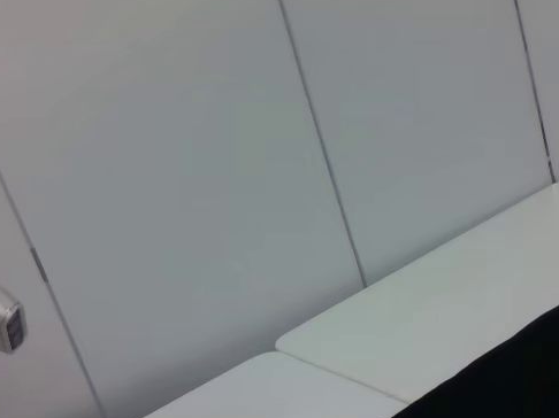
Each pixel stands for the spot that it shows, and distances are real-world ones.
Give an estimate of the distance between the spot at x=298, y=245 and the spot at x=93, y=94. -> Somewhere around 32.7cm.
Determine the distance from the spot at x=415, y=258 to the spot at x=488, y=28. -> About 36.1cm, straight-line.
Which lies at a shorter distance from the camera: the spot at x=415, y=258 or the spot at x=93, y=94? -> The spot at x=93, y=94 is nearer the lens.
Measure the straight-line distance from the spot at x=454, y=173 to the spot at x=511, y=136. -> Estimated: 12.4cm.
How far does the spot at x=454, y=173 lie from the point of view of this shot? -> Depth: 105.6cm.
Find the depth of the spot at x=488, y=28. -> Looks like 106.0cm.
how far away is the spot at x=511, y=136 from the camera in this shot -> Looks like 110.2cm.
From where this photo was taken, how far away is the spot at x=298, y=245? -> Approximately 93.7cm.
